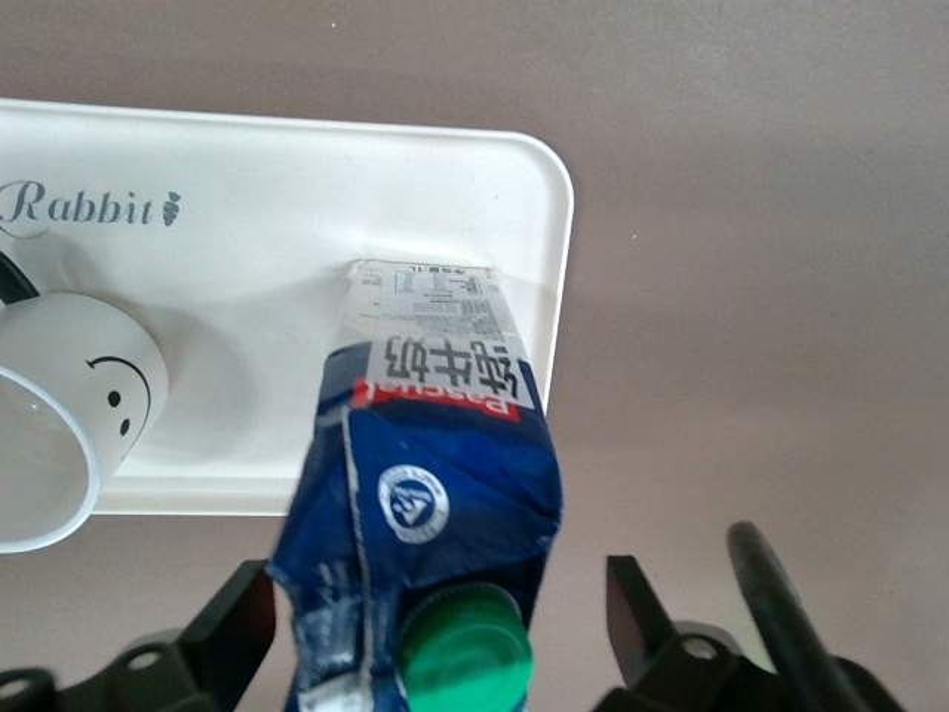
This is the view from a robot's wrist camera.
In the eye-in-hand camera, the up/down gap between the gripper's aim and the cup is 43 mm up.
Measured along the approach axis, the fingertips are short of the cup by 80 mm.
